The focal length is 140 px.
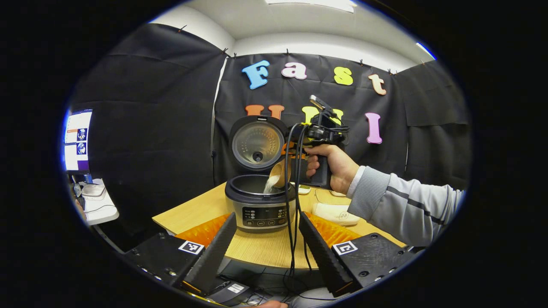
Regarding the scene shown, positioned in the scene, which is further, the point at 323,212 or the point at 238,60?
the point at 238,60

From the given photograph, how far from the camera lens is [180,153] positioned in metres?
0.826

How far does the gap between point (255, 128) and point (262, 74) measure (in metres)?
0.882

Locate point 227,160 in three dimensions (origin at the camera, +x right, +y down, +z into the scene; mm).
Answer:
(-379, 49, 1087)

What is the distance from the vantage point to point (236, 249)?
26.0 centimetres

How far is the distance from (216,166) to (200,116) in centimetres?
49.5

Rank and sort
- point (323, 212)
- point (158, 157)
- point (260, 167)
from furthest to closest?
point (158, 157)
point (260, 167)
point (323, 212)

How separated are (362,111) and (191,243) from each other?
3.991 feet

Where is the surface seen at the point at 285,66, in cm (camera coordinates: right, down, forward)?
(10.7, -90.1, 97.0)

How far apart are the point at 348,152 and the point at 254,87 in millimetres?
964

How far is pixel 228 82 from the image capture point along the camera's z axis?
1.042 metres

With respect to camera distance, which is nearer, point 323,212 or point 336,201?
point 323,212

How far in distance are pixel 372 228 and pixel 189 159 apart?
1.182 meters

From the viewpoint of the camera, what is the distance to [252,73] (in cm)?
101.6

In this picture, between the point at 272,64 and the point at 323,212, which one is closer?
the point at 323,212

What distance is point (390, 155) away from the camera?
0.801 metres

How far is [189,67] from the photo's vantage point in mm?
690

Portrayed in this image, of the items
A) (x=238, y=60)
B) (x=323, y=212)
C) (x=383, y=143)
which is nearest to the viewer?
(x=323, y=212)

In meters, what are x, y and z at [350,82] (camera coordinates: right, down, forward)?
(0.669, -0.716, 0.881)

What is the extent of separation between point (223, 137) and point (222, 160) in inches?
8.64

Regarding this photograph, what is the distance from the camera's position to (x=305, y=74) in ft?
3.109

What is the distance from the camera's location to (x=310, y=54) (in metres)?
0.913

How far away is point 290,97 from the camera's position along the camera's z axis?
98.9cm
